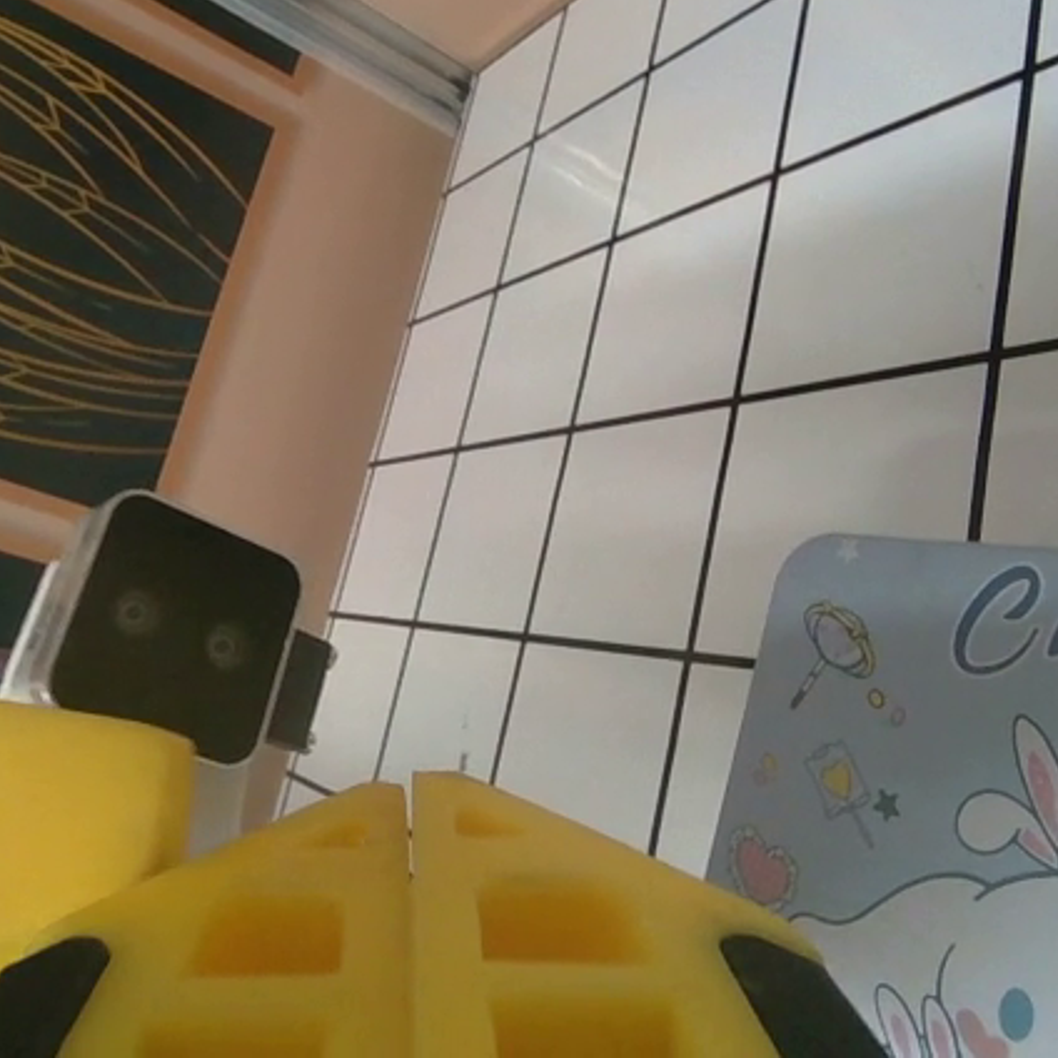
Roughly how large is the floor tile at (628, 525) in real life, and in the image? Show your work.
Real size ≈ 9.4 cm
Edge pixels: (608, 640), (647, 422)
Size in pixels = √((647 − 608)² + (640 − 422)²) = 221 px
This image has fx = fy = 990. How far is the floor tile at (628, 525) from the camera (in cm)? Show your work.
Depth = focal length × real size / size in pixels = 990 × 9.4 / 221 = 42.1 cm
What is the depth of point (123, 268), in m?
0.665
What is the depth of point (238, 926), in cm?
7.1
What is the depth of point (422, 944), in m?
0.063
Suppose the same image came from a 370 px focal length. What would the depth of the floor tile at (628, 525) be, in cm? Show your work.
Depth = focal length × real size / size in pixels = 370 × 9.4 / 221 = 15.7 cm
